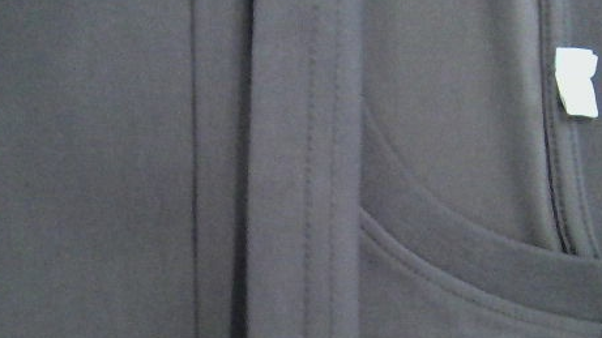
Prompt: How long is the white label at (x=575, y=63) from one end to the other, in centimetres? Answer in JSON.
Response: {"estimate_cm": 1.9}

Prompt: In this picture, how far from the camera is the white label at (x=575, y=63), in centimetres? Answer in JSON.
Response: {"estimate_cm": 16.9}

